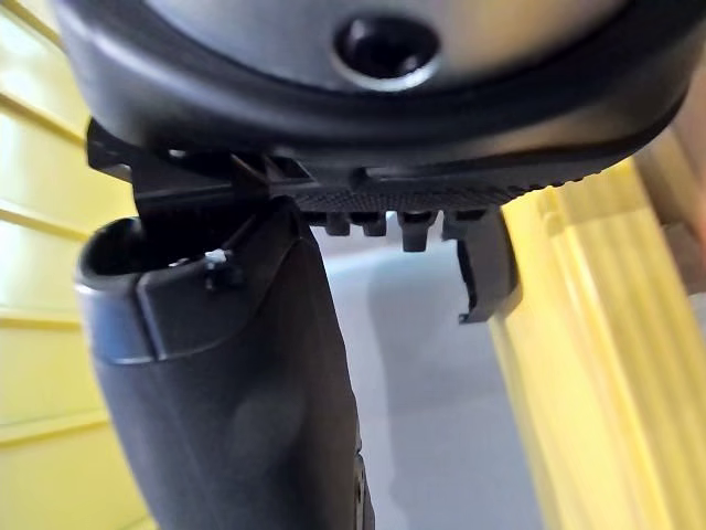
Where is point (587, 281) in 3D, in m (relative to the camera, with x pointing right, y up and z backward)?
(0.111, -0.005, -0.164)

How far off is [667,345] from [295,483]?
0.179 metres

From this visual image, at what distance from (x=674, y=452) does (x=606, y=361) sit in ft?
0.155

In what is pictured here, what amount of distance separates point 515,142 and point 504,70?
0.040ft

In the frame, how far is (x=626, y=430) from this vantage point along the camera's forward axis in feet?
0.525

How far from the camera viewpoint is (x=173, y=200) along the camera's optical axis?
0.208 ft

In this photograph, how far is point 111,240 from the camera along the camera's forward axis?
6.1cm

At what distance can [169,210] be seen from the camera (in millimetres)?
64

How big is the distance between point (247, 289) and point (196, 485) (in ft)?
0.125

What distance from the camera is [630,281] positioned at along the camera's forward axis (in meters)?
0.159

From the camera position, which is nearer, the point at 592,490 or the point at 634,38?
the point at 634,38

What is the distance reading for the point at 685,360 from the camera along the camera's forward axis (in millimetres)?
152

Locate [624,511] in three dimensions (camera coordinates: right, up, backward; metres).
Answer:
(0.132, -0.120, -0.165)

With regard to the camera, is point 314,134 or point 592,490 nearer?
point 314,134

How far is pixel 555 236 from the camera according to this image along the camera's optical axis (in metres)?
0.173

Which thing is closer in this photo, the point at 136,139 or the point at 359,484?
the point at 136,139

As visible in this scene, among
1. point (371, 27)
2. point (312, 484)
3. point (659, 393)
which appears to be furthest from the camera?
point (659, 393)

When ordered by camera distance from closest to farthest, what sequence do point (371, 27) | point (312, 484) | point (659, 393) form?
point (371, 27), point (312, 484), point (659, 393)

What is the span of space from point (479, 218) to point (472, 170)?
4.1 centimetres

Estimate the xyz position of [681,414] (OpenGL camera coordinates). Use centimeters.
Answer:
(14.8, -6.5, -15.2)

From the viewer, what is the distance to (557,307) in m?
0.195

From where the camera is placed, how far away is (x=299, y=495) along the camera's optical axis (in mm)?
68
